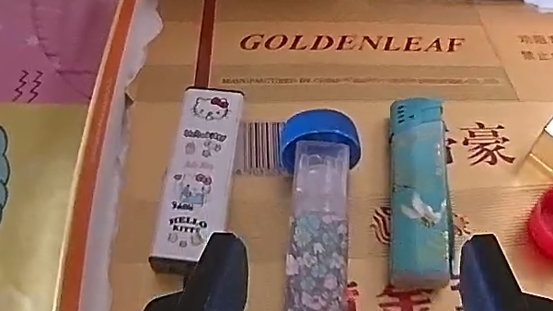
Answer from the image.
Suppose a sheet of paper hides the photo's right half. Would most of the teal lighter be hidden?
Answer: Yes
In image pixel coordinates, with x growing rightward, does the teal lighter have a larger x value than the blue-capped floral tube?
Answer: Yes
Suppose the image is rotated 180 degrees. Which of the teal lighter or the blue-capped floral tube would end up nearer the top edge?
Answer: The blue-capped floral tube
